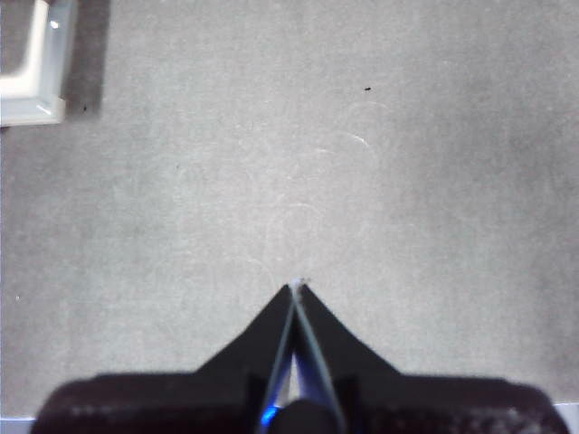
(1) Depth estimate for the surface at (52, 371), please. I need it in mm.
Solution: Maybe 318 mm.
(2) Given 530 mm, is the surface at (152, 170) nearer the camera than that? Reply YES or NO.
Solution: YES
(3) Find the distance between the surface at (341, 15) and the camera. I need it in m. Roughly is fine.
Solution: Estimated at 0.36 m.
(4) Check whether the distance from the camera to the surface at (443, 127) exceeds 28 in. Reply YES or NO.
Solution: NO
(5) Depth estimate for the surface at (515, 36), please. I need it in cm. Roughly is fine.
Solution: Maybe 34 cm.
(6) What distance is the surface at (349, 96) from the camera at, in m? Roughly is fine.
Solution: It's 0.34 m away.
